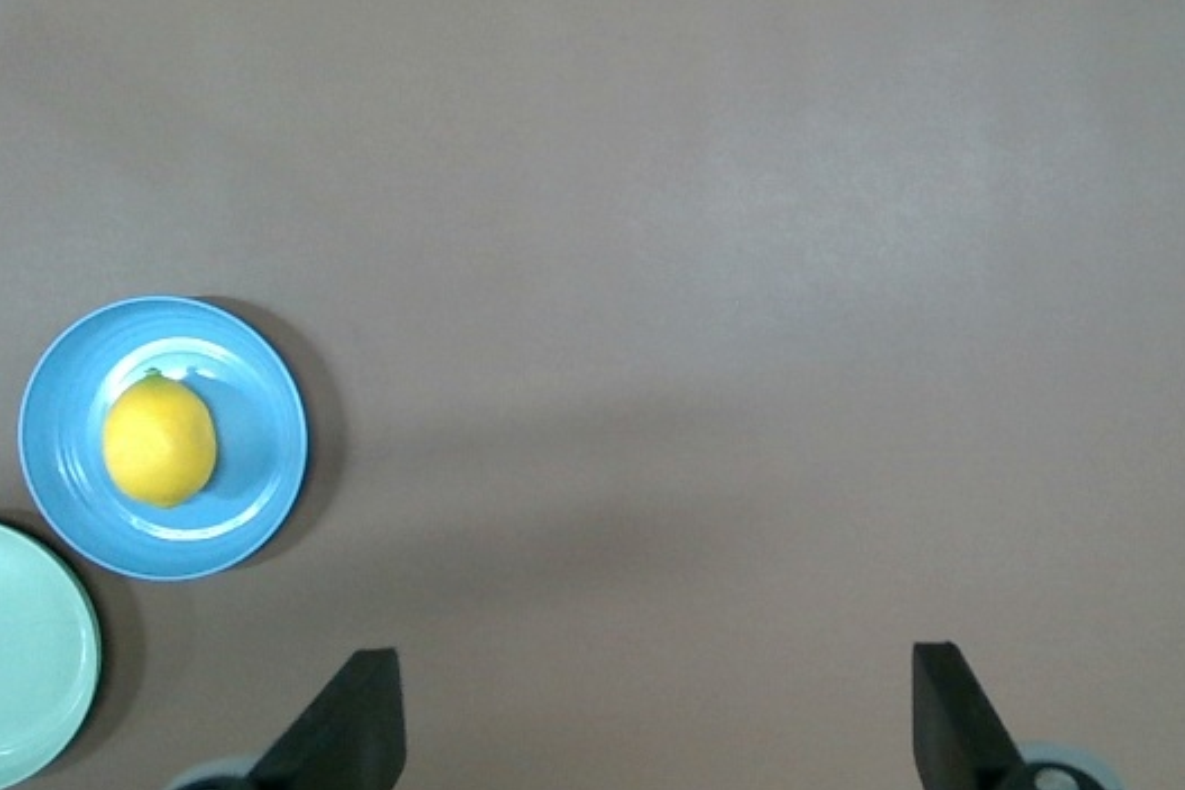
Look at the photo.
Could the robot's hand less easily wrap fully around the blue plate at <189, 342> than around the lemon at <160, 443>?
Yes.

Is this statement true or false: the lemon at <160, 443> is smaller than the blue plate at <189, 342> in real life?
True.

